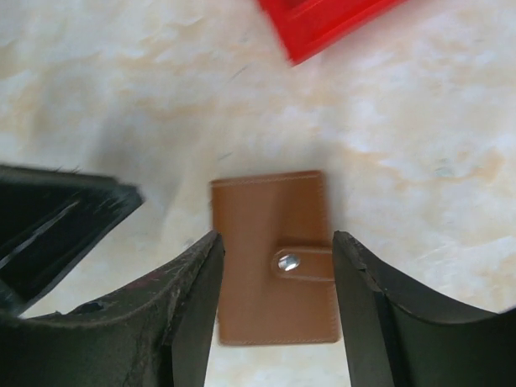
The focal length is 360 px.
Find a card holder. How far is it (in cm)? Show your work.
Position in the image: (260, 223)
Endpoints: (270, 174), (280, 344)
Apparent span = sqrt((280 - 270)**2 + (344 - 174)**2) = 170 px
Actual span ~ 10.5 cm
Depth = focal length * actual span / apparent span = 360 * 10.5 / 170 = 22.2 cm
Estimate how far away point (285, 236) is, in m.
0.221
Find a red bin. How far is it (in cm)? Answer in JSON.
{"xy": [327, 7], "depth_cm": 19.3}
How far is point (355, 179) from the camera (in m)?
0.231
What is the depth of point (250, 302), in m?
0.225
